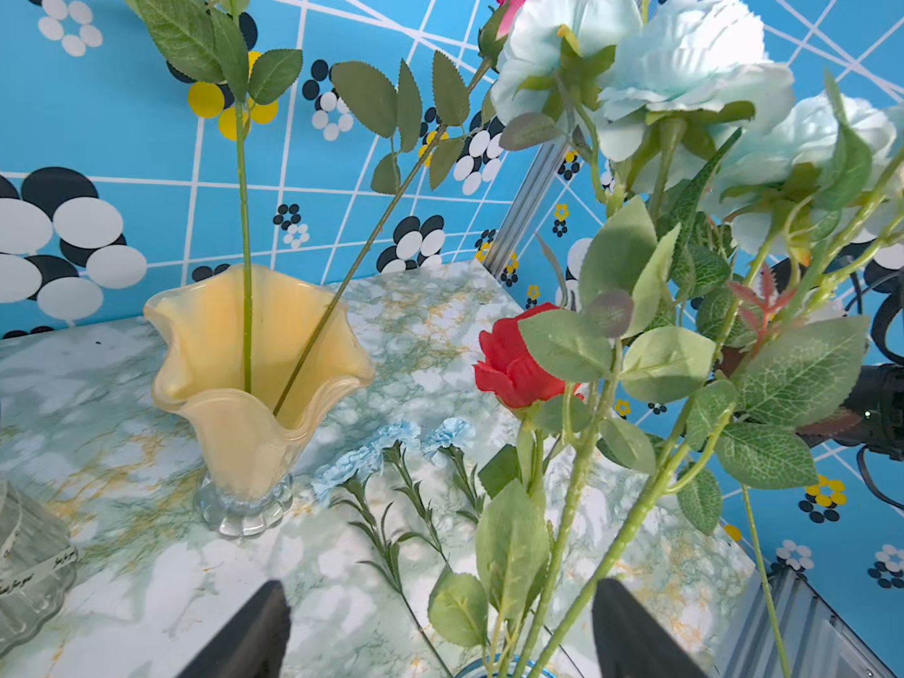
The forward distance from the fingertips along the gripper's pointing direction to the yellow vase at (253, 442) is 17.2 cm.
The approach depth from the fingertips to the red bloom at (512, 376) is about 15.5 cm.
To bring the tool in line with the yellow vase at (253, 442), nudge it left.
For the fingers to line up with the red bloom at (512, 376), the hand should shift 4.6 cm to the right.
